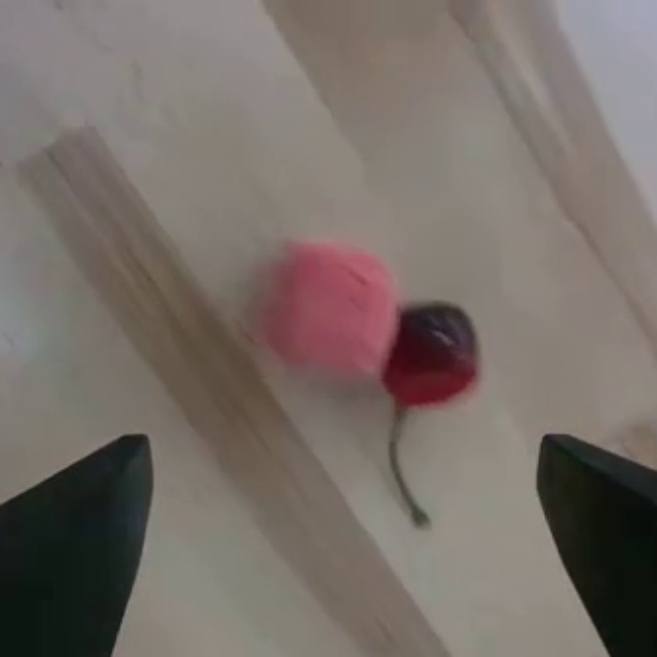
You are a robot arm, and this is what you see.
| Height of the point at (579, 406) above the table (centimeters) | 0 |
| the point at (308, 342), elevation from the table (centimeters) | 2 |
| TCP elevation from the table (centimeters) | 4 |
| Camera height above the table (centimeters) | 14 |
